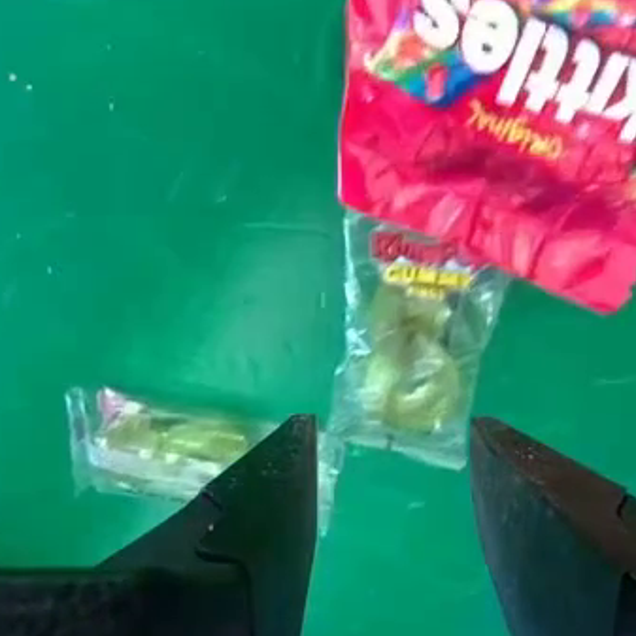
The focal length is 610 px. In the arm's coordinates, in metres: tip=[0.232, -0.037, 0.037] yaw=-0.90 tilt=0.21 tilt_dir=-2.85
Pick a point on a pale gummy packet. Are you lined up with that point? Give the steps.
Pale gummy packet: pixel (404, 350)
Spot straight below the gripper: (396, 329)
Gap right in the image ≈ 0.002 m
Gap up in the image ≈ -0.007 m
Image right, in the arm's axes = (cos(yaw), sin(yaw)) = (cos(-0.90), sin(-0.90)) = (0.622, -0.783)
Image up, in the arm's axes = (-sin(yaw), cos(yaw)) = (0.783, 0.622)
Move = gap right × image right + gap up × image up = 0.002 × (0.622, -0.783) + (-0.007) × (0.783, 0.622) = (-0.004, -0.006) m
New position = tip + move = (0.232, -0.037) + (-0.004, -0.006) = (0.228, -0.043) m
Length of the move = √((-0.004)² + (-0.006)²) = 0.007 m
Lined up (within 0.02 m)? 0.007 < 0.02, so yes
